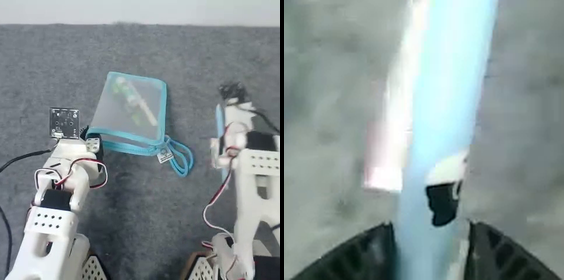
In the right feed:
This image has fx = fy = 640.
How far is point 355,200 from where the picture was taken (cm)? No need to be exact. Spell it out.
twenty centimetres
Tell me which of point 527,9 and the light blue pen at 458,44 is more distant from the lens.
point 527,9
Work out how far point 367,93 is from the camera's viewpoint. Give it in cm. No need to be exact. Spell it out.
twenty centimetres
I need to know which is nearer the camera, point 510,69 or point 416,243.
point 416,243
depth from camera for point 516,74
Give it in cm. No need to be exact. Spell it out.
twenty centimetres
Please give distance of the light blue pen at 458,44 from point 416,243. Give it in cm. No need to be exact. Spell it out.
four centimetres
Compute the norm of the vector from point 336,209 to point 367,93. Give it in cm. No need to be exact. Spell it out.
four centimetres
